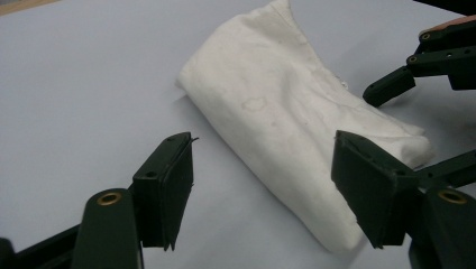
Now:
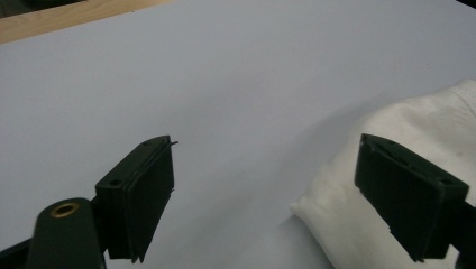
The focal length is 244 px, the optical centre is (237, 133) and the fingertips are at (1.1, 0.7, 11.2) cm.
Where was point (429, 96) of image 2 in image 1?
[255, 9]
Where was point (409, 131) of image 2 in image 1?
[245, 30]
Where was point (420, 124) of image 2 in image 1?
[251, 25]
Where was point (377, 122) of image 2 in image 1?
[224, 27]
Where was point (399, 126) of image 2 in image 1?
[237, 27]
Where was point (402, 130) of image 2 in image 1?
[239, 30]
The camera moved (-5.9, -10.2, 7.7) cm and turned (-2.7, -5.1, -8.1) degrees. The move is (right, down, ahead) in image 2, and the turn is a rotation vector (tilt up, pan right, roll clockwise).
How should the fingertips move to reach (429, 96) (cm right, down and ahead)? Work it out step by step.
Same point in image 1: (255, 9)
Lens distortion: small
Without the rotation = (255, 9) rotated by (2.7, 5.1, 8.1) degrees = (297, -2)
Parallax in x = 297 − 429 = -132 px
Pixels from centre = 297 − 237 = 60 px
Depth = (focal length × move right − pixels from centre × move ahead) / parallax = (244 × (-5.9) − 60 × 7.7) / (-132) = (-1439.6 − 462) / (-132) = -1901.6 / (-132) = 14.4 cm
Right of the camera ≈ 11.5 cm
Down from the camera ≈ -2.2 cm
Offset = (right, down, depth) − fingertips = (11.5, -2.2, 14.4) − (1.1, 0.7, 11.2) = (10.4, -2.9, 3.2) cm
Is that point where the fingertips would close? no
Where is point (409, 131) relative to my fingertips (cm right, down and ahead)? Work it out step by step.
Same point in image 1: (245, 30)
Lens distortion: small
Without the rotation = (245, 30) rotated by (2.7, 5.1, 8.1) degrees = (283, 19)
Parallax in x = 283 − 409 = -126 px
Pixels from centre = 283 − 237 = 46 px
Depth = (focal length × move right − pixels from centre × move ahead) / parallax = (244 × (-5.9) − 46 × 7.7) / (-126) = (-1439.6 − 354.2) / (-126) = -1793.8 / (-126) = 14.2 cm
Right of the camera = (x − centre x) × depth / focal length = (409 − 237) × 14.2 / 244 = 10.0 cm
Down from the camera = (y − centre y) × depth / focal length = (131 − 133) × 14.2 / 244 = -0.1 cm
Offset = (right, down, depth) − fingertips = (10.0, -0.1, 14.2) − (1.1, 0.7, 11.2) = (8.9, -0.8, 3.0) cm
Is that point where the fingertips would close? no
